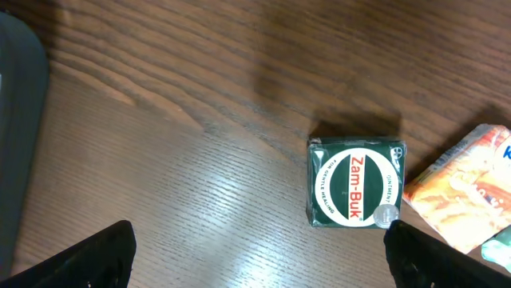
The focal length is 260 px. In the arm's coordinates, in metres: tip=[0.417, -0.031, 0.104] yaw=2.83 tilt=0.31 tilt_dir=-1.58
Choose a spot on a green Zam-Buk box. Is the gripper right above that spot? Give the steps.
Green Zam-Buk box: pixel (355, 165)
Going straight down, the gripper lands at: (270, 165)
Gap right in the picture ≈ 0.058 m
Gap up in the picture ≈ 0.008 m
Picture right, in the arm's axes = (cos(yaw), sin(yaw)) = (cos(2.83), sin(2.83)) = (-0.952, 0.307)
Picture up, in the arm's axes = (-sin(yaw), cos(yaw)) = (-0.307, -0.952)
Move = gap right · picture right + gap up · picture up = 0.058 · (-0.952, 0.307) + 0.008 · (-0.307, -0.952) = (-0.058, 0.010) m
New position = tip + move = (0.417, -0.031) + (-0.058, 0.010) = (0.359, -0.021) m
Length of the move = √((-0.058)² + 0.010²) = 0.059 m
Lined up (within 0.02 m)? 0.059 ≥ 0.02, so no
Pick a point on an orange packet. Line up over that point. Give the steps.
Orange packet: pixel (458, 194)
Going straight down, the gripper lands at: (270, 165)
Gap right in the picture ≈ 0.124 m
Gap up in the picture ≈ -0.009 m
Picture right, in the arm's axes = (cos(yaw), sin(yaw)) = (cos(2.83), sin(2.83)) = (-0.952, 0.307)
Picture up, in the arm's axes = (-sin(yaw), cos(yaw)) = (-0.307, -0.952)
Move = gap right · picture right + gap up · picture up = 0.124 · (-0.952, 0.307) + (-0.009) · (-0.307, -0.952) = (-0.115, 0.047) m
New position = tip + move = (0.417, -0.031) + (-0.115, 0.047) = (0.302, 0.016) m
Length of the move = √((-0.115)² + 0.047²) = 0.124 m
Lined up already (within 0.02 m)? 0.124 ≥ 0.02, so no
